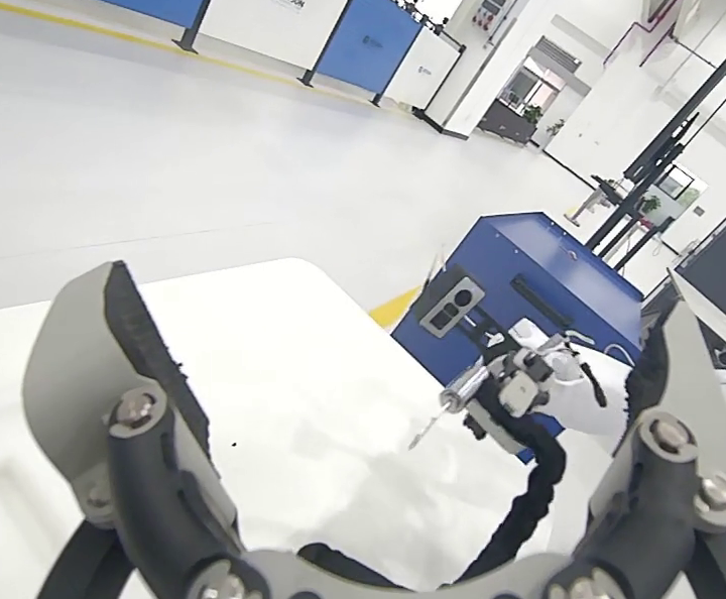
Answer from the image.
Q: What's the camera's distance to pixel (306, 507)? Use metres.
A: 0.500 m
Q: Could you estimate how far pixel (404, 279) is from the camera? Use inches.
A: 95.9 in
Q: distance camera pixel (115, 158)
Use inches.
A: 75.1 in
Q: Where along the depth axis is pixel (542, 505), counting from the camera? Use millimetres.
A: 344 mm
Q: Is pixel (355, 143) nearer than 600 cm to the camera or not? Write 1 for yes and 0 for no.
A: 1
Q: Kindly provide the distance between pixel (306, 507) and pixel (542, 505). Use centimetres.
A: 25.1 cm
